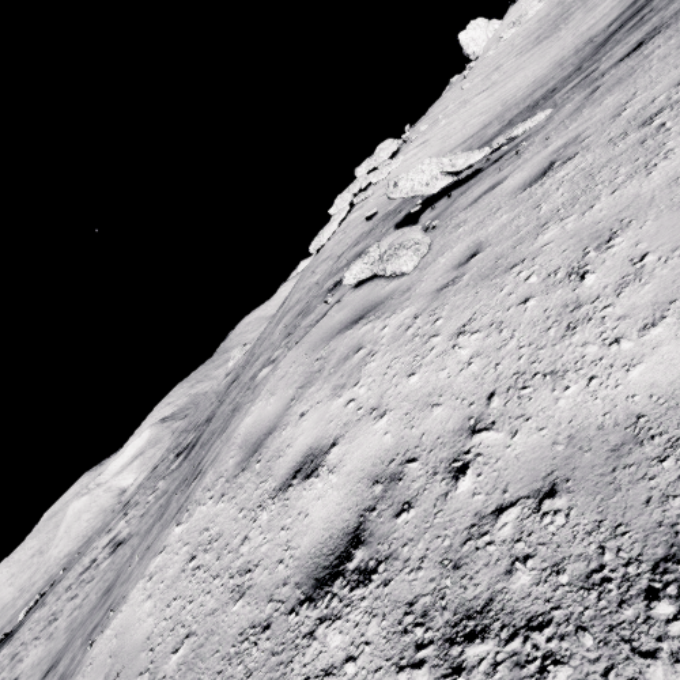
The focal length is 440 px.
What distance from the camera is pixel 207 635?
8.89 feet

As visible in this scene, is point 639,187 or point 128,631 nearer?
point 639,187

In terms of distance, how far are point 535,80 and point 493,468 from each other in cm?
1879

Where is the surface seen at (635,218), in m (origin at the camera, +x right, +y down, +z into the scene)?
(1.70, -0.69, 2.47)

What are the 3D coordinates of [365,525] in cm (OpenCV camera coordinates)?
(14, 104, 235)

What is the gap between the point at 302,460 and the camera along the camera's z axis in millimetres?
3420

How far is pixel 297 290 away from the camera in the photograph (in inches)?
734

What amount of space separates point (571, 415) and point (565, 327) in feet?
1.95

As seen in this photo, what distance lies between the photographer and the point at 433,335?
10.6ft

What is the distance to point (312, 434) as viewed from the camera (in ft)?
11.8

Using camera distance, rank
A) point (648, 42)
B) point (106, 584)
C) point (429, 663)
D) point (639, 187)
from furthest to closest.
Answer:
point (106, 584) → point (648, 42) → point (639, 187) → point (429, 663)

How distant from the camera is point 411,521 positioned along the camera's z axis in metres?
2.11

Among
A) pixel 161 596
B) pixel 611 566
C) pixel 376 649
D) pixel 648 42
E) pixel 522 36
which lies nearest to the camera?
pixel 611 566

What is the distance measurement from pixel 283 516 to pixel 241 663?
0.95 metres

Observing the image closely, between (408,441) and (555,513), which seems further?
(408,441)

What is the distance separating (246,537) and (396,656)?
1.93 metres

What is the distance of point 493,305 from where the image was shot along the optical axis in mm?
2900

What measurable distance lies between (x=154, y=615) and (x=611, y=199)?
15.3 ft

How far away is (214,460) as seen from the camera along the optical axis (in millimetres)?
5558

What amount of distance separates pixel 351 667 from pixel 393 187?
20.8 feet

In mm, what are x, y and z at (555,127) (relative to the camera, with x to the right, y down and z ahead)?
(2860, -2777, 5847)

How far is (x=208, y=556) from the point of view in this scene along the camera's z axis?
11.5 ft

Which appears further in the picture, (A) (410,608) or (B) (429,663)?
(A) (410,608)
